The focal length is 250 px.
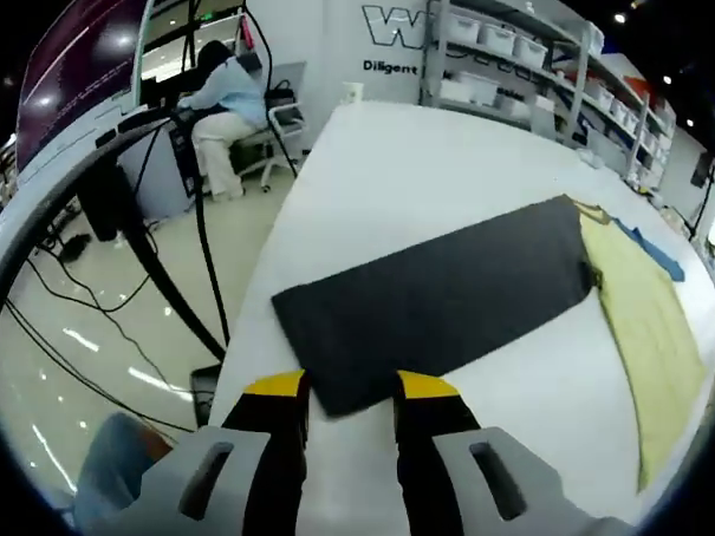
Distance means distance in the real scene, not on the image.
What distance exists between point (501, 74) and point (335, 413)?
3083 millimetres

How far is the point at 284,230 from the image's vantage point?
23.3 centimetres

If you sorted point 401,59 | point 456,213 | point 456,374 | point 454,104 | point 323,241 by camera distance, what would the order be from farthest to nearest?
point 401,59, point 454,104, point 456,213, point 323,241, point 456,374

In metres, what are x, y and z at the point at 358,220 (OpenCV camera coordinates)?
(0.001, -0.047, 0.247)

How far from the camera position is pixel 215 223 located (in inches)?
59.26

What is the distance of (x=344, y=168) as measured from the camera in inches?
13.24

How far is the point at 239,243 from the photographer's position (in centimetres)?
137.6

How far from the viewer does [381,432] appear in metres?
0.116

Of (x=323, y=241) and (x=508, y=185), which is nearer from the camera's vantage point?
(x=323, y=241)

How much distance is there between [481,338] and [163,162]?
1953 mm

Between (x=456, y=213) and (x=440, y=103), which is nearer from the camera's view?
(x=456, y=213)

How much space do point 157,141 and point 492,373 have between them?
1951 millimetres

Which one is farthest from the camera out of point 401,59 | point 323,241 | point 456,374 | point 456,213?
point 401,59

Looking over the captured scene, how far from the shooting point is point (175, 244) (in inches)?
53.44

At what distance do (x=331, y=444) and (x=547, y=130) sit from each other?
256.8cm

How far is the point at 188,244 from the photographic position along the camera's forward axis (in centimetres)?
136.2

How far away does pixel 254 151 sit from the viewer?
177.1 centimetres

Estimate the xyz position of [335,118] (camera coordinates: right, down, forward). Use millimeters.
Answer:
(-58, -387, 568)

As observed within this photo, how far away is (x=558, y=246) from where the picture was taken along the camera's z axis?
232mm

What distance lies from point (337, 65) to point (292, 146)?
946mm

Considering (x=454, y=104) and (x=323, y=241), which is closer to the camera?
(x=323, y=241)

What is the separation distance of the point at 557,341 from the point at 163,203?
217.9cm

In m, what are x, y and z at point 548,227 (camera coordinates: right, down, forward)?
(0.255, -0.052, 0.260)
